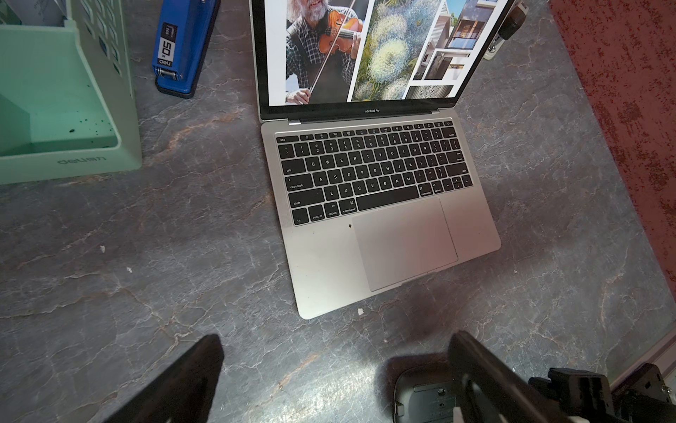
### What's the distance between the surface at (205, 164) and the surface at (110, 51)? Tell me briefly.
About 12.0 centimetres.

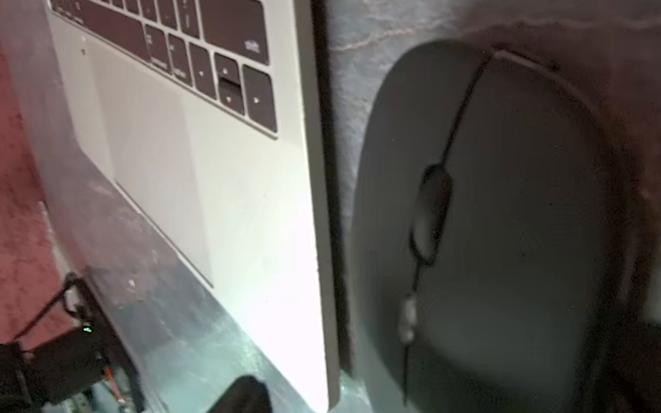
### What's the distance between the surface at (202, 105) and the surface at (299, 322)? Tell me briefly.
About 7.9 centimetres.

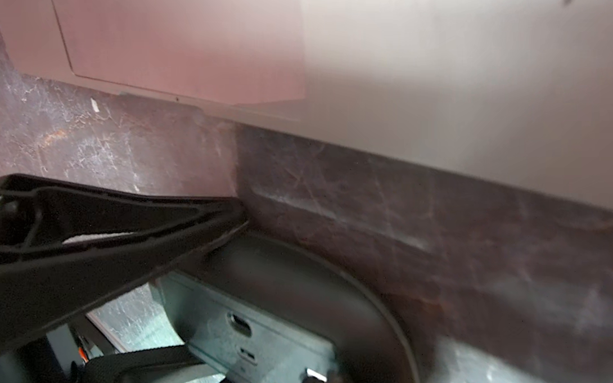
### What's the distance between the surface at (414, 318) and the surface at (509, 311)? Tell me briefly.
About 2.7 centimetres.

